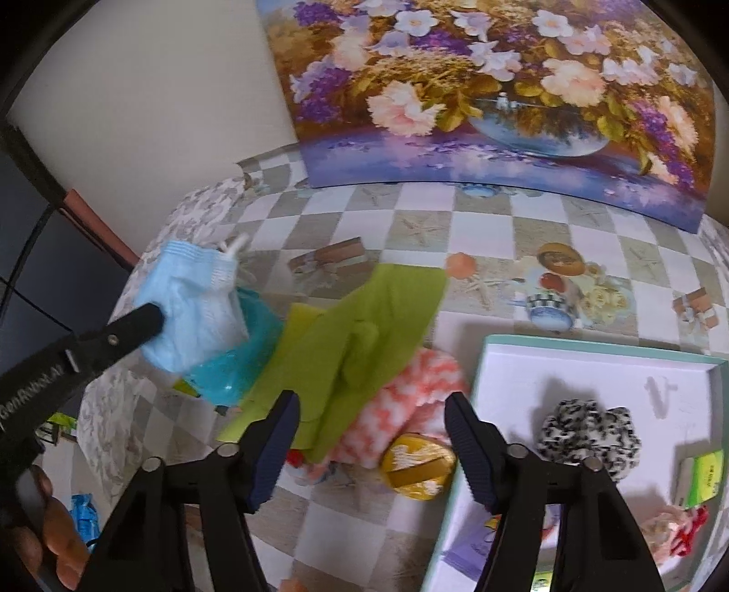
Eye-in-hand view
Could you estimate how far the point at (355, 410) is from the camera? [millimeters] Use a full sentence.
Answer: Seen from the camera, the point at (355, 410) lies at a depth of 153 millimeters.
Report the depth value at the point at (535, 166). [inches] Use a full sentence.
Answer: The camera sees the point at (535, 166) at a depth of 9.7 inches.
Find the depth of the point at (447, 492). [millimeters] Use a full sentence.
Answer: The point at (447, 492) has a depth from the camera of 171 millimeters.
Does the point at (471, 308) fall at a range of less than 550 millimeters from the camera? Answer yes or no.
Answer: yes
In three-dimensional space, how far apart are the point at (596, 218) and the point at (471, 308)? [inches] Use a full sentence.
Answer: From the point at (596, 218) to the point at (471, 308) it is 8.0 inches.
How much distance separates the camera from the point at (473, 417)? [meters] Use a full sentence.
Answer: The camera is separated from the point at (473, 417) by 0.092 meters.
